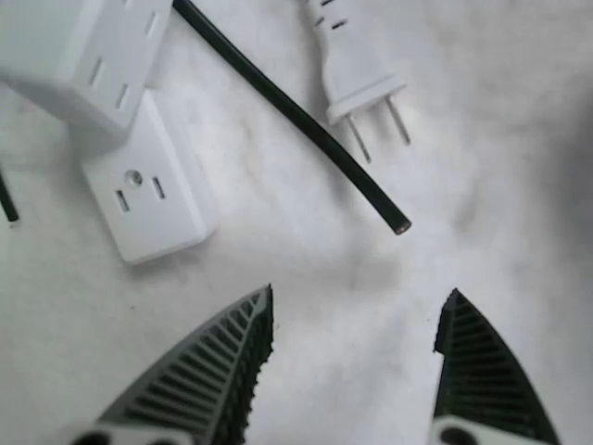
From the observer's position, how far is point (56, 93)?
0.306 feet

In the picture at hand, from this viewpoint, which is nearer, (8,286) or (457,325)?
(457,325)

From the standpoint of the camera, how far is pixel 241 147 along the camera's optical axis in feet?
0.457

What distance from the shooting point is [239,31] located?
0.132 m

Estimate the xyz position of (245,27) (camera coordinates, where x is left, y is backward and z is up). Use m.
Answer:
(0.017, -0.132, 0.061)

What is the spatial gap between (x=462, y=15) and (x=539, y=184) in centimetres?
5.6

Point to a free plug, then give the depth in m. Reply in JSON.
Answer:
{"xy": [357, 65], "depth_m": 0.121}

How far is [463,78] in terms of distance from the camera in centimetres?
12.6

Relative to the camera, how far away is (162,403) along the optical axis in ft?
0.269

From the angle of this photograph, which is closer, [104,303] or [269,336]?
[269,336]

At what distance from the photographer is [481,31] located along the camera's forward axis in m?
0.123

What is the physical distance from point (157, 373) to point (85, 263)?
0.278 ft

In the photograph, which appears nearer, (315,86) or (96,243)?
(315,86)

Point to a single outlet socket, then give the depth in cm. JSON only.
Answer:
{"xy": [147, 191], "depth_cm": 12.5}

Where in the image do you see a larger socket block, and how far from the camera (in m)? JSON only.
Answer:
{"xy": [79, 45], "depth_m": 0.092}

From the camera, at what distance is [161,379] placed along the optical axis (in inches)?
3.49

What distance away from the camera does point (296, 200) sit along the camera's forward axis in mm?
140

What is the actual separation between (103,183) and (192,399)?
73mm

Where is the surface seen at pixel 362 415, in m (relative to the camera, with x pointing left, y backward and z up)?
(-0.023, -0.152, -0.069)

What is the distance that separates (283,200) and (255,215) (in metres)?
0.011
